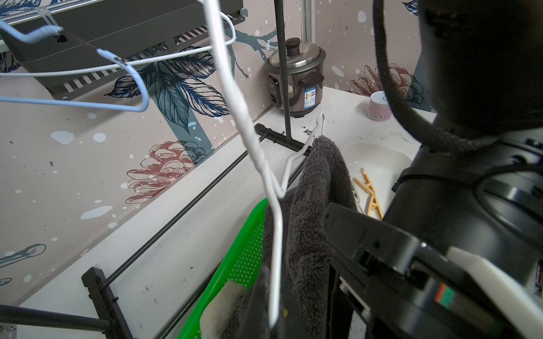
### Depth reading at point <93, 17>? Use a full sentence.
The estimated depth of point <93, 17> from the camera is 0.350 m.

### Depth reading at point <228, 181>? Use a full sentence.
The estimated depth of point <228, 181> from the camera is 0.572 m.

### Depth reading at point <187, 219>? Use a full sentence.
The estimated depth of point <187, 219> from the camera is 0.509 m.

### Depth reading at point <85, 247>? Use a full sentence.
The estimated depth of point <85, 247> from the camera is 0.527 m.

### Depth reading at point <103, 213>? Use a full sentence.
The estimated depth of point <103, 213> from the camera is 0.533 m.

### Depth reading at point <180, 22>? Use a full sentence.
The estimated depth of point <180, 22> from the camera is 0.352 m.

